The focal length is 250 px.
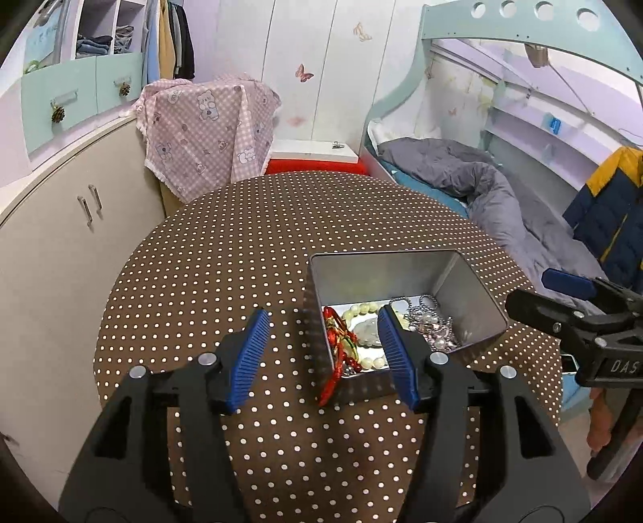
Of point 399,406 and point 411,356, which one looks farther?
point 399,406

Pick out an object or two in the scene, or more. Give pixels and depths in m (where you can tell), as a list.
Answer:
- silver metal tin (474, 300): 0.185 m
- cream cabinet (52, 250)
- round brown polka-dot table (225, 262): 0.249 m

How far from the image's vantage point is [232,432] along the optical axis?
12.7cm

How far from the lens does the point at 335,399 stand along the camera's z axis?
0.14m

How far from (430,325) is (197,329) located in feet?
0.69

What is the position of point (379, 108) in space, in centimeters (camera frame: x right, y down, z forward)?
(40.6, -99.9, 154.4)

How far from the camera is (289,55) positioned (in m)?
1.23

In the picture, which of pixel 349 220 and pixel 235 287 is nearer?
pixel 235 287

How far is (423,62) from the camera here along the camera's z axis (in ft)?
4.28

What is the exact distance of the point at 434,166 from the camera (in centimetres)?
123.4

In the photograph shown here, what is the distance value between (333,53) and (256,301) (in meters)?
1.69

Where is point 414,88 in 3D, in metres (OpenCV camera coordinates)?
(0.665, -1.159, 1.439)

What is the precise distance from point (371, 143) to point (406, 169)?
1.275 feet

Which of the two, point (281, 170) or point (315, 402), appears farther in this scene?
point (281, 170)

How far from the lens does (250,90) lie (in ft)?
2.92

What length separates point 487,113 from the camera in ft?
5.25

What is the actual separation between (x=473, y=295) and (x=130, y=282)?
0.34m

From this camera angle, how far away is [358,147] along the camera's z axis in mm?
1747
